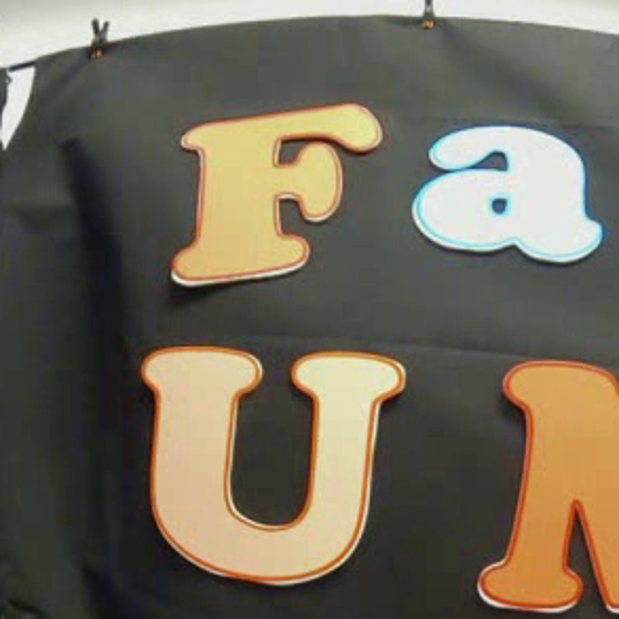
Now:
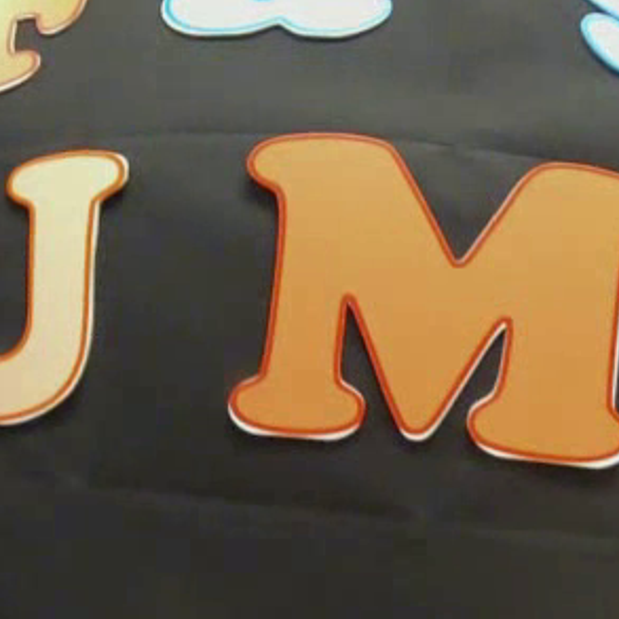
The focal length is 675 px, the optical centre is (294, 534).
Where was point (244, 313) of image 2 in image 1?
[492, 508]
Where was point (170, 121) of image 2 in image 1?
[433, 332]
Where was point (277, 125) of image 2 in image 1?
[521, 346]
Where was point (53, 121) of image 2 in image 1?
[330, 317]
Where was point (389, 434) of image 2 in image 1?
[597, 608]
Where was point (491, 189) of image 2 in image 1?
out of view
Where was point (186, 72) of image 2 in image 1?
[443, 285]
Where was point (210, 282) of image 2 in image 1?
[470, 479]
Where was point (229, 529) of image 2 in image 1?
out of view
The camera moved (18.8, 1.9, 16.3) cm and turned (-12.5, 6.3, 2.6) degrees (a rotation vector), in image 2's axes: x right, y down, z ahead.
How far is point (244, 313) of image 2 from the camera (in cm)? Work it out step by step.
Match in image 1: (492, 508)
Lens distortion: too large to triangulate
Estimated depth ≈ 57.6 cm
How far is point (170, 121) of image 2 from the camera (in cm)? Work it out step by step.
Match in image 1: (433, 332)
Lens distortion: too large to triangulate
Estimated depth ≈ 52.1 cm
